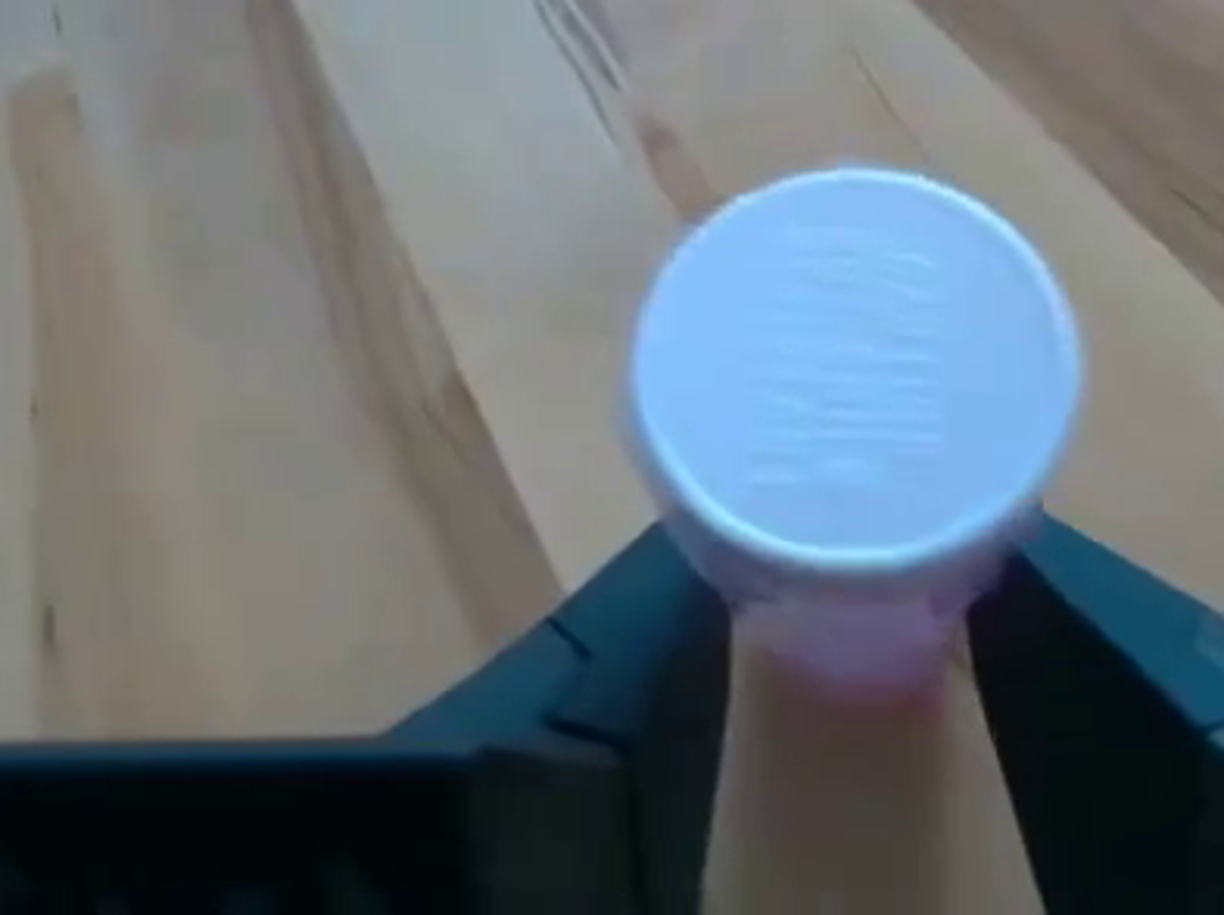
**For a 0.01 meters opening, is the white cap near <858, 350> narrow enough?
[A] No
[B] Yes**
A

